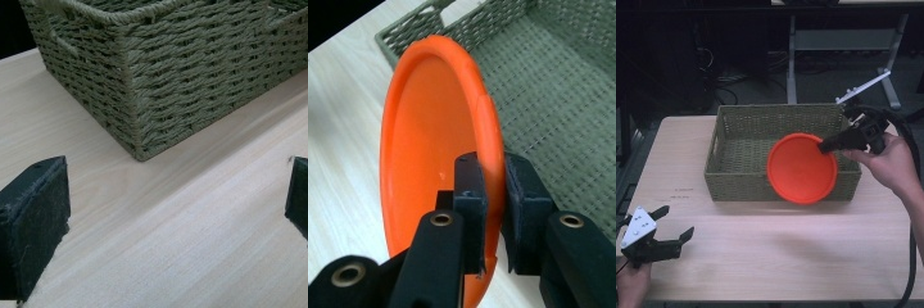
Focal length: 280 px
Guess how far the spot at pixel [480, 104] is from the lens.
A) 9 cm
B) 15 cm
A) 9 cm
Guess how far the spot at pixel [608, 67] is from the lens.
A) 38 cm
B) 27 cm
A) 38 cm
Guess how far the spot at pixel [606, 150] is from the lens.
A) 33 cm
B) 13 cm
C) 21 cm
A) 33 cm
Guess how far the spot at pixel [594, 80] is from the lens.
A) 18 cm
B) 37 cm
B) 37 cm
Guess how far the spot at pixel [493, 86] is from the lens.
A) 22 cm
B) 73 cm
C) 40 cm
C) 40 cm
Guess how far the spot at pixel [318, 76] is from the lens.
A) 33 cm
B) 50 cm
B) 50 cm
